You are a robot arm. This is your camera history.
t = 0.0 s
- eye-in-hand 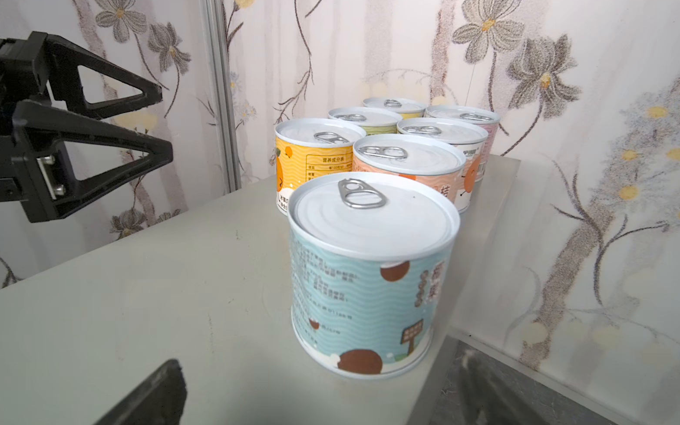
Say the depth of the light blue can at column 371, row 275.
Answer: Depth: 10.6 centimeters.
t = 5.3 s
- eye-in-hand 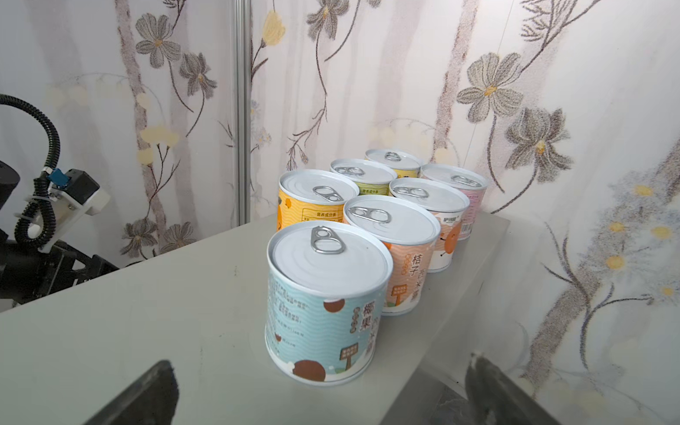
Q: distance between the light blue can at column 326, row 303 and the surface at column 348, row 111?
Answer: approx 55.6 centimeters
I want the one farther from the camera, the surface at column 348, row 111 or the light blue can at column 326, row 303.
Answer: The surface at column 348, row 111 is more distant.
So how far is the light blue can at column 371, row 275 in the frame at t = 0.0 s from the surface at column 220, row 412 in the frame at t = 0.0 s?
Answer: Straight line: 7.9 centimeters.
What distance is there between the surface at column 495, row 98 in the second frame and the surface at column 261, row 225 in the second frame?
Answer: About 41.1 centimeters apart.
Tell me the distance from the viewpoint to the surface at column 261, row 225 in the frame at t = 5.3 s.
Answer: I'd say 31.7 centimeters.
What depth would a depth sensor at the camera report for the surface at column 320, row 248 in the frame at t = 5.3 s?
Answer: Looks like 18.4 centimeters.
